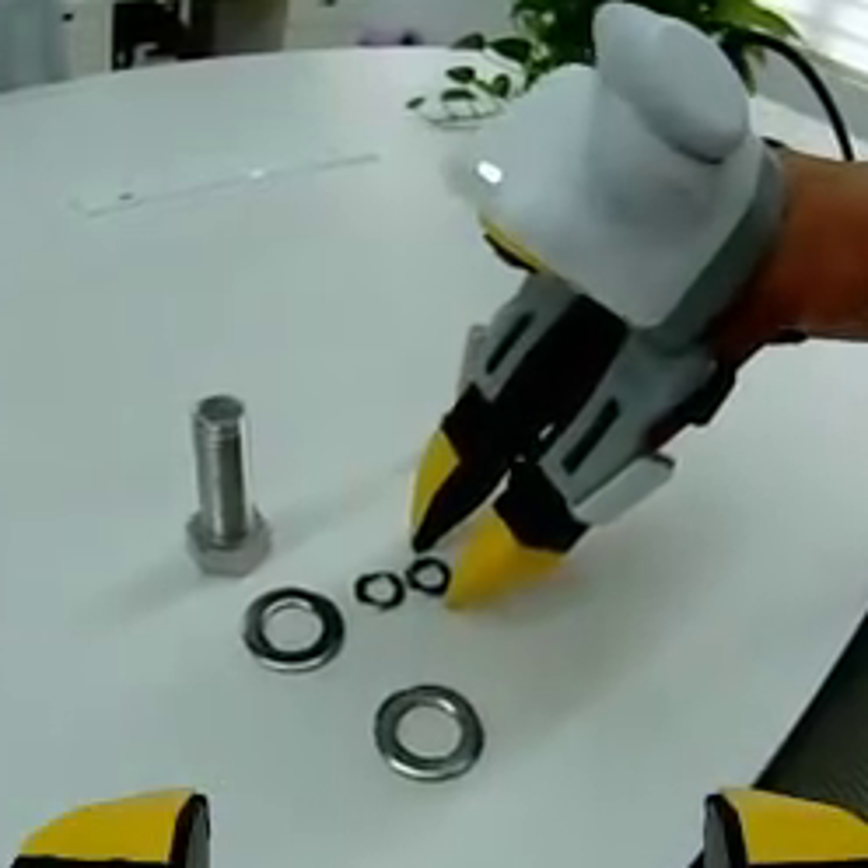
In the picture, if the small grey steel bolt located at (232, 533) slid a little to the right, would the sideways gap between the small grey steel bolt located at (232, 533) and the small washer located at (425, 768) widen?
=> No.
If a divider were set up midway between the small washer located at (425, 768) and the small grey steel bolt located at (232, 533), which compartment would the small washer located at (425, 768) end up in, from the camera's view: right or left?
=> Right.
